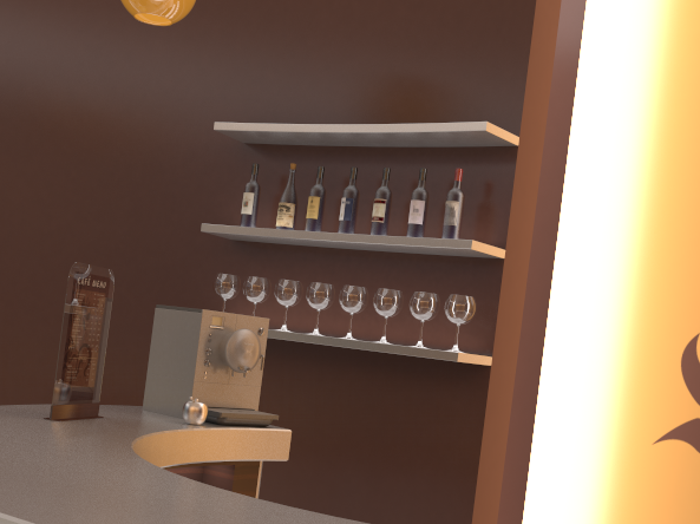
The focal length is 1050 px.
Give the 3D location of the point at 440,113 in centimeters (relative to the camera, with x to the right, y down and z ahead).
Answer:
(38, -61, 436)

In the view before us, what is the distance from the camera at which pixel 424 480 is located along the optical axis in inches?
164

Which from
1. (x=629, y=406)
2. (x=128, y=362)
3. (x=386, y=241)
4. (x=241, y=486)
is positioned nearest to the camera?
(x=241, y=486)

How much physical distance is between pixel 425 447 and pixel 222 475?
1.20 m

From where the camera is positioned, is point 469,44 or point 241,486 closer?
point 241,486

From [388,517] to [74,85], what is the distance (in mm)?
2593

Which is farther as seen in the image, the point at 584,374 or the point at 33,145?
the point at 33,145

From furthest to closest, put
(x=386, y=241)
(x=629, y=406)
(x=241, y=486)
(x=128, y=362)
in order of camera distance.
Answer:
(x=128, y=362), (x=629, y=406), (x=386, y=241), (x=241, y=486)

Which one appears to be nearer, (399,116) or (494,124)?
(494,124)

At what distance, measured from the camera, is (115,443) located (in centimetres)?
237

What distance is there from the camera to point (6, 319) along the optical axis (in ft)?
16.9

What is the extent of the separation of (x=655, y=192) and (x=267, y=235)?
1.68 meters

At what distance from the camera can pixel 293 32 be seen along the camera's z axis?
4.80 m

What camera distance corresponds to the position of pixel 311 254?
461 centimetres

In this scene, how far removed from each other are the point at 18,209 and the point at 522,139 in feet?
8.32

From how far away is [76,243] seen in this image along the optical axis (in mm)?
5094

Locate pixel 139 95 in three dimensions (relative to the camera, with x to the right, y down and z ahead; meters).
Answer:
(-1.00, -0.79, 5.08)

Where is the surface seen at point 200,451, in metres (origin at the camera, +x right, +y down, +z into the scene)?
(-0.43, 0.54, 2.96)

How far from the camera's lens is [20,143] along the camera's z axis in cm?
523

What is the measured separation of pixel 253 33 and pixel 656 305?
7.17 ft

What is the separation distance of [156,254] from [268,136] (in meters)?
0.83

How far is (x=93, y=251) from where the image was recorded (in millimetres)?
5061

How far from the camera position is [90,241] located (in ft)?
16.6
